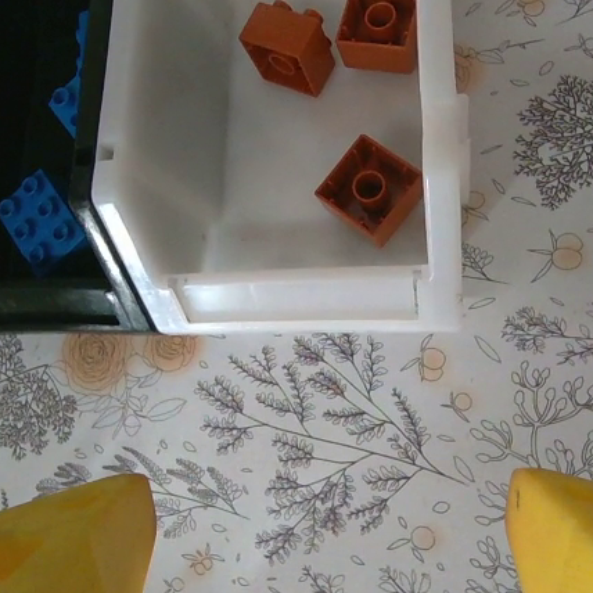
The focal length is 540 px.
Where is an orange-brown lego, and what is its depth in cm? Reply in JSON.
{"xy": [373, 189], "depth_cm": 22.3}
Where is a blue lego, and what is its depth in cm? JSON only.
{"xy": [45, 230], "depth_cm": 25.6}
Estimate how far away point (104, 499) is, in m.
0.080
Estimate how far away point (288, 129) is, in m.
0.253
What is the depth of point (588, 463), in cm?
19.9
